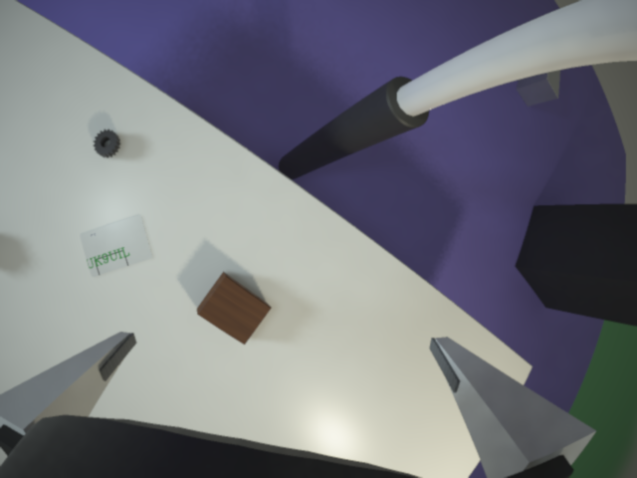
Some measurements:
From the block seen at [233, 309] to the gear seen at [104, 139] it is 25.9cm.
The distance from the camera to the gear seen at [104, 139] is 28.8cm.
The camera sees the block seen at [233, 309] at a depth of 34.1cm.
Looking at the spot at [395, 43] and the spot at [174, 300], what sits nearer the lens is the spot at [174, 300].
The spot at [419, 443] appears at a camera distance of 51.6cm.
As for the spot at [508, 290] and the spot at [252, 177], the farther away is the spot at [508, 290].
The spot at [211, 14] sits 86.9cm from the camera.
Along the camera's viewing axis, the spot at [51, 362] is 27.1cm out.
